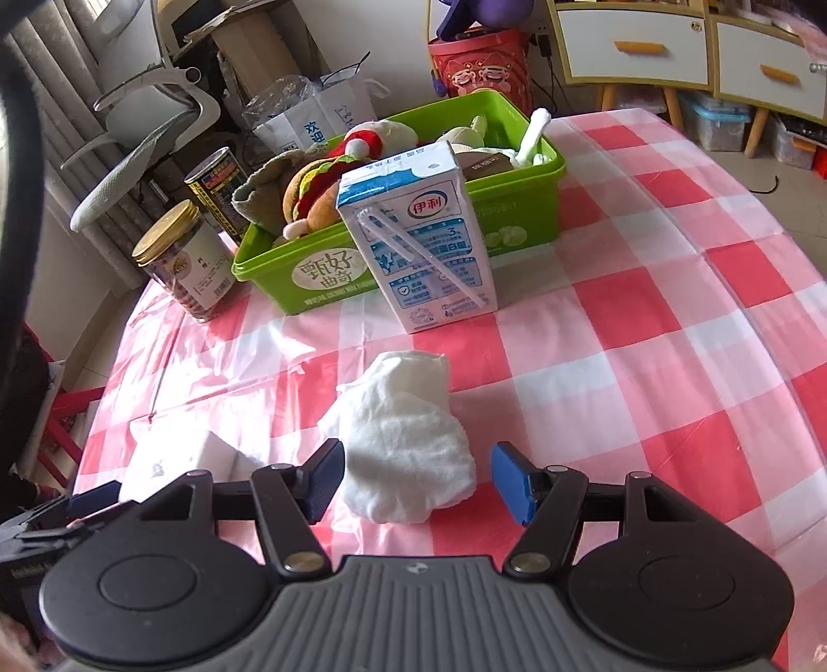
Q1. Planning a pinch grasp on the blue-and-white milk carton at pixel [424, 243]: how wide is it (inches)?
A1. 2.6 in

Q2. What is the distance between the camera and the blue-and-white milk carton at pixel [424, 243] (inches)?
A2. 8.0 in

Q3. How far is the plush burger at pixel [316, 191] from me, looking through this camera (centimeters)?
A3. 24.4 cm

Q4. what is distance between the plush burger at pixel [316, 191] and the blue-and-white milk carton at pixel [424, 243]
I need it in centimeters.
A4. 10.0 cm

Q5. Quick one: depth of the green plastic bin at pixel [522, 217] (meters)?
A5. 0.248 m

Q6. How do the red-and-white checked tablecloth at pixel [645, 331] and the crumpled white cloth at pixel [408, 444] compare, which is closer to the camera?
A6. the crumpled white cloth

